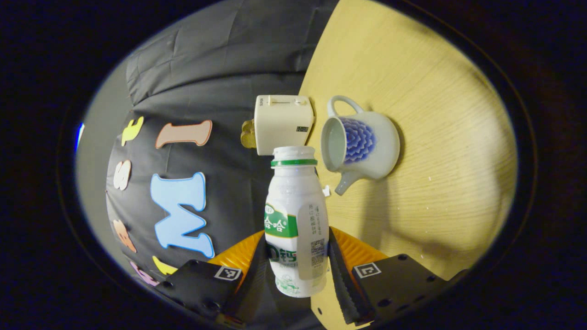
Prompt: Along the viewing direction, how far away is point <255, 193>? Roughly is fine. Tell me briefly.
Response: 0.53 m.

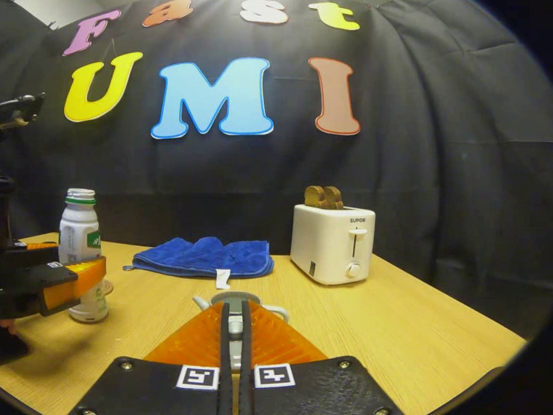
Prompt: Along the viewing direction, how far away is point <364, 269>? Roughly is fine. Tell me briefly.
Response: 0.44 m.

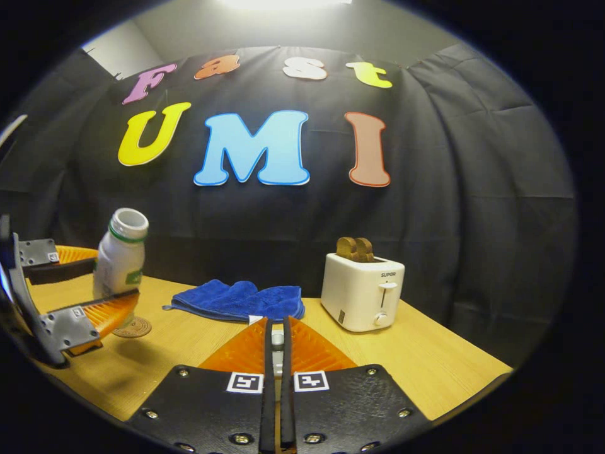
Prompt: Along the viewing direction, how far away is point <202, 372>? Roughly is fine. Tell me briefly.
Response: 0.05 m.

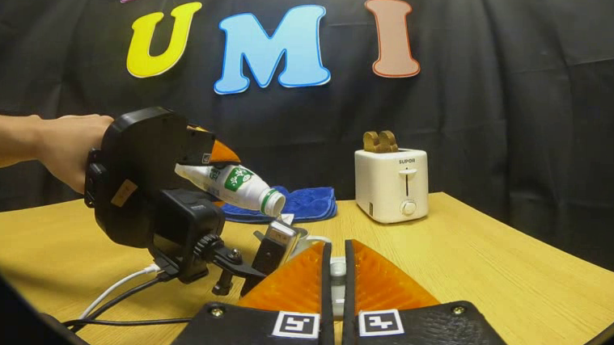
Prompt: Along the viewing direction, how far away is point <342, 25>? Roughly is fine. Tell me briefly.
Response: 0.67 m.

